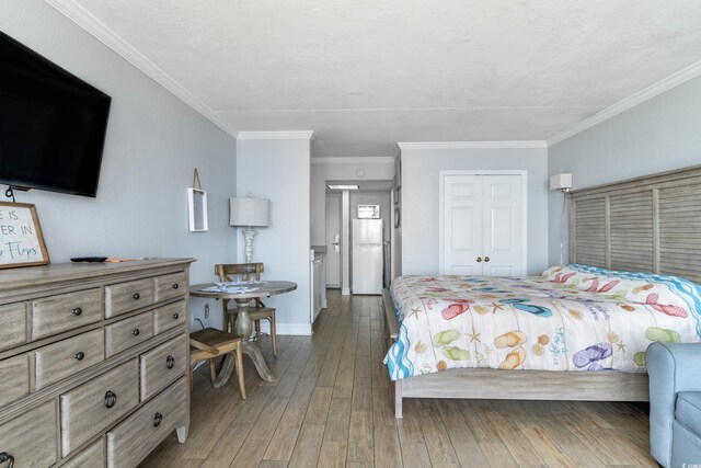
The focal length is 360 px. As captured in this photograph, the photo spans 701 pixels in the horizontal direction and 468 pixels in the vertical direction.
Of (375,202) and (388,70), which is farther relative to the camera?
(375,202)

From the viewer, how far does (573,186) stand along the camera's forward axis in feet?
13.1

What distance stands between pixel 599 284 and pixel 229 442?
293 centimetres

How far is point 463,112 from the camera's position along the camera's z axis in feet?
11.4

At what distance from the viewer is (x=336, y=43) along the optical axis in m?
2.22

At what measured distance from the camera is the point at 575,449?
202 centimetres

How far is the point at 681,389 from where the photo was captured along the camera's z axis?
1.74 meters

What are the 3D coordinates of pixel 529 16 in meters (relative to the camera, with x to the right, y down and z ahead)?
(0.97, -1.18, 1.96)

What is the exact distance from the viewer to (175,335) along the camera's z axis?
1.96m

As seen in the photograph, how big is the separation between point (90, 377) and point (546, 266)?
186 inches

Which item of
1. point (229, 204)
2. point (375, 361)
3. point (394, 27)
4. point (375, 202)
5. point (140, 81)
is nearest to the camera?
point (394, 27)

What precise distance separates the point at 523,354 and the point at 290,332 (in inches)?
108

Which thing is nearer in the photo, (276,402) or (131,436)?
(131,436)

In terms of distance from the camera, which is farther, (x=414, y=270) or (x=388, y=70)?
(x=414, y=270)

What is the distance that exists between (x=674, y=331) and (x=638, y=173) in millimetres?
1463

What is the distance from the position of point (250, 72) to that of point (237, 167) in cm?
181

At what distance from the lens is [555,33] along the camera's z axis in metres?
2.12

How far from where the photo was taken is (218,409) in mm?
2475

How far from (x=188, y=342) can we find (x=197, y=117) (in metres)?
2.11

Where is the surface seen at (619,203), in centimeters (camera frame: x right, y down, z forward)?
(241, -27, 323)

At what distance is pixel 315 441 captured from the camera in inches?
82.8

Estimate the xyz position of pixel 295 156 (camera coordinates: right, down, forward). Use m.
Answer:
(-0.65, -0.92, 4.25)

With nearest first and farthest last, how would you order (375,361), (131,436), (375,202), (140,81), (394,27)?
(131,436), (394,27), (140,81), (375,361), (375,202)
